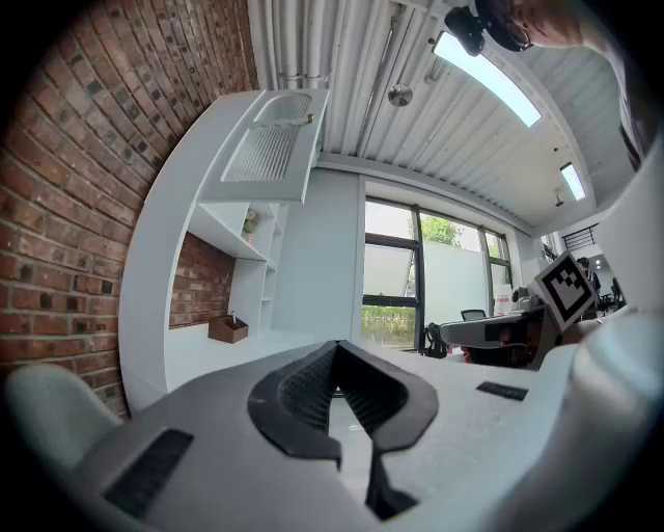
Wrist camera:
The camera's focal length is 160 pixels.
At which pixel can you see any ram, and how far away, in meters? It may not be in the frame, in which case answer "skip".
skip
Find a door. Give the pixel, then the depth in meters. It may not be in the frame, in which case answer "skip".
<271, 152>, 0.37 m
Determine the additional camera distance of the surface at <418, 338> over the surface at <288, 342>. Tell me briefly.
0.98 m farther.
